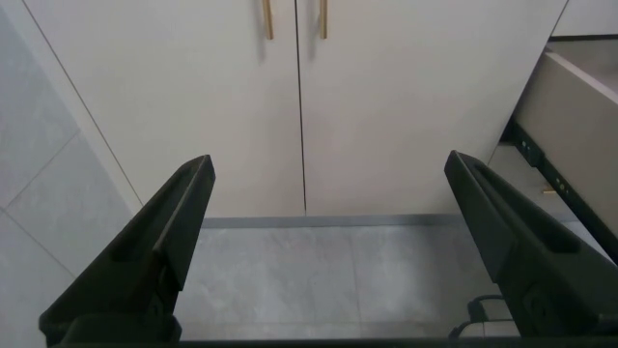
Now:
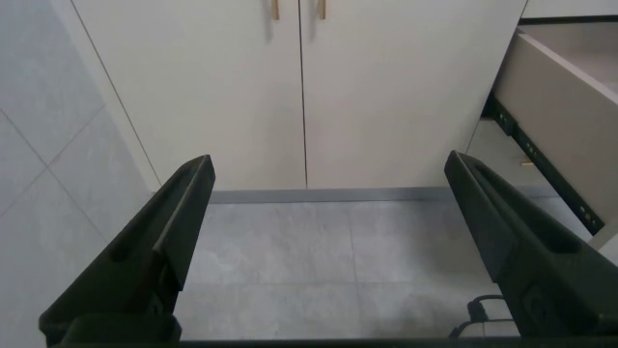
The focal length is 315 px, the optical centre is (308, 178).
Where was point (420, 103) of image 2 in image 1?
[432, 128]
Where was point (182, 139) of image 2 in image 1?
[168, 166]
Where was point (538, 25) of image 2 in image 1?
[566, 42]
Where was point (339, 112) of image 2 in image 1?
[341, 137]
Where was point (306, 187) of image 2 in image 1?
[305, 214]
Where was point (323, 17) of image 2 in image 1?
[324, 37]
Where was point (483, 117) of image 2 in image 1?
[502, 141]
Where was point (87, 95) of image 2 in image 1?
[57, 122]
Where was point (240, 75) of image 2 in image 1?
[230, 99]
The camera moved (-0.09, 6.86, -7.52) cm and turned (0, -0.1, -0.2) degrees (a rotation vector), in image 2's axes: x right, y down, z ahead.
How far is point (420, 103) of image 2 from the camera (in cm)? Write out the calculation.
Match in image 1: (432, 128)
Lens distortion: small
Corrected for the turn = (432, 128) rotated by (0, 0.1, 0.2) degrees = (433, 128)
Disparity in y = 128 - 103 = 25 px
Pixels from centre = 128 - 178 = -50 px
Depth = (focal length * move down - pixels from centre * move ahead) / disparity = (315 * 6.86 - (-50) * (-7.52)) / 25 = (2160.9 - 376) / 25 = 1784.9 / 25 = 71.4 cm
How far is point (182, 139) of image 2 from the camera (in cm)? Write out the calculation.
Match in image 1: (168, 166)
Lens distortion: small
Corrected for the turn = (168, 166) rotated by (0, 0.1, 0.2) degrees = (169, 166)
Disparity in y = 166 - 139 = 27 px
Pixels from centre = 166 - 178 = -12 px
Depth = (focal length * move down - pixels from centre * move ahead) / disparity = (315 * 6.86 - (-12) * (-7.52)) / 27 = (2160.9 - 90.24) / 27 = 2070.66 / 27 = 76.7 cm
